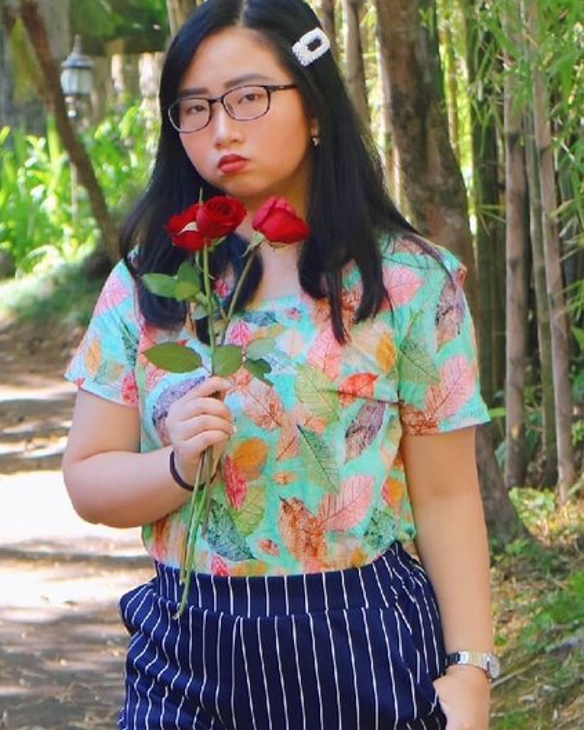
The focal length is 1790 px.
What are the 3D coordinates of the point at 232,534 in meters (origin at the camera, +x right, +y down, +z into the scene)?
(-0.07, 0.20, 2.12)

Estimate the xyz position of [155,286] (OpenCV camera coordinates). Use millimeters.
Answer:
(-157, -90, 2055)

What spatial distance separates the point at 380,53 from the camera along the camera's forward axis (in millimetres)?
4936

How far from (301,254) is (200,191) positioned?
0.60ft

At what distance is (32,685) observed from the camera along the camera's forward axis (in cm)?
515

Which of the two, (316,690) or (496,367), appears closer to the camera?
(316,690)

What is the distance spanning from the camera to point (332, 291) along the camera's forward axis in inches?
84.5

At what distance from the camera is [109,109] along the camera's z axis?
1927 cm

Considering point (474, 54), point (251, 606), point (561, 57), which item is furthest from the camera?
point (474, 54)

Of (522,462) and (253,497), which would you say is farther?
(522,462)

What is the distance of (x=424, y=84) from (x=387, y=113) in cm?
21

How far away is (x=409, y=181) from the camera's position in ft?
16.4

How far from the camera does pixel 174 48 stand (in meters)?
2.22

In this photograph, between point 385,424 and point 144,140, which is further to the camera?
point 144,140

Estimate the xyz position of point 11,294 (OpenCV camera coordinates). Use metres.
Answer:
(-2.20, -0.55, 14.00)

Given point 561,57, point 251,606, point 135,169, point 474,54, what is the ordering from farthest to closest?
point 135,169
point 474,54
point 561,57
point 251,606

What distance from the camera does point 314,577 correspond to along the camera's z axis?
2111mm

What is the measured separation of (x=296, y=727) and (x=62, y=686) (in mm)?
3110

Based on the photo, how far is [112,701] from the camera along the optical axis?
4.98 meters

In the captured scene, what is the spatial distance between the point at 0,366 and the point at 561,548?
7024 mm

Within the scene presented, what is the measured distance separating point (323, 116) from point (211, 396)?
44 centimetres

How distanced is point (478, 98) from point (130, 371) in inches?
138

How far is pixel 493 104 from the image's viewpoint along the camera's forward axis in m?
5.65
